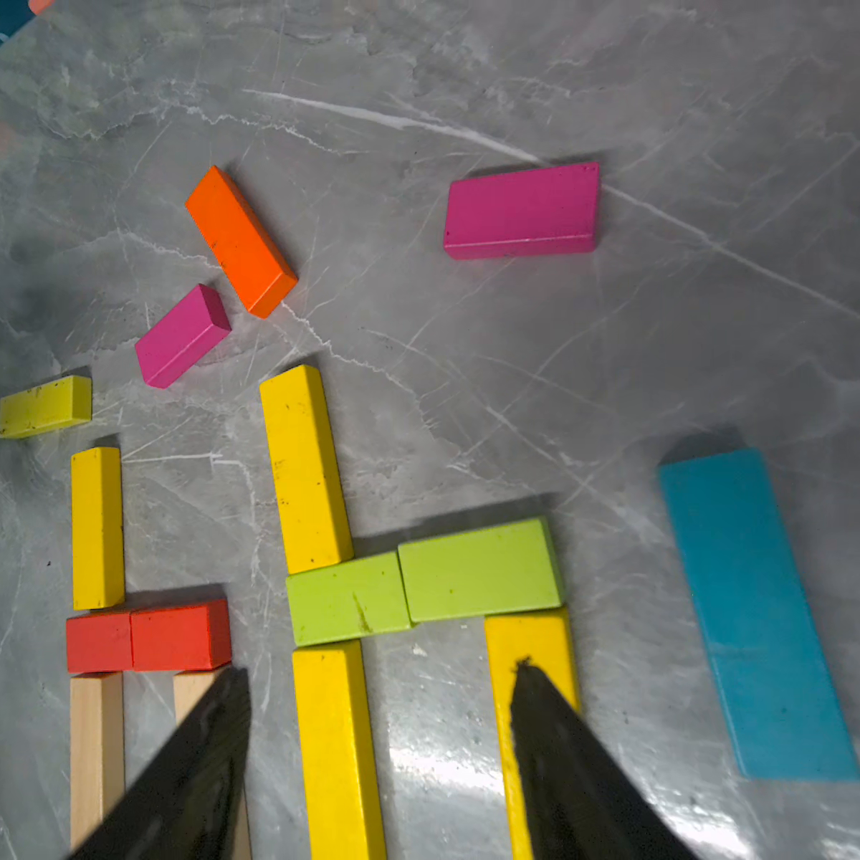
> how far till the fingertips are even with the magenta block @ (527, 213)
5.8 inches
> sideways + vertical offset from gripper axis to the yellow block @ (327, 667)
Left: 0.6 inches / down: 3.9 inches
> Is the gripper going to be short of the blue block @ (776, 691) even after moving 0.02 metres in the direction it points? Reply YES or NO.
YES
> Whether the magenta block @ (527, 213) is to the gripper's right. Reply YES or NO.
YES
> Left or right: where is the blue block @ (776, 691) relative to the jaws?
Right
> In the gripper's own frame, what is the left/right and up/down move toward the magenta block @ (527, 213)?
Right: 2.6 inches / up: 2.8 inches
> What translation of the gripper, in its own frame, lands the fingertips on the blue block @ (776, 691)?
Right: 4.9 inches / down: 1.7 inches / forward: 1.3 inches
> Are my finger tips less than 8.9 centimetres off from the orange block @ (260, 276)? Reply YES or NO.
NO
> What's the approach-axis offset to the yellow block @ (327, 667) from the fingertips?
3.3 inches
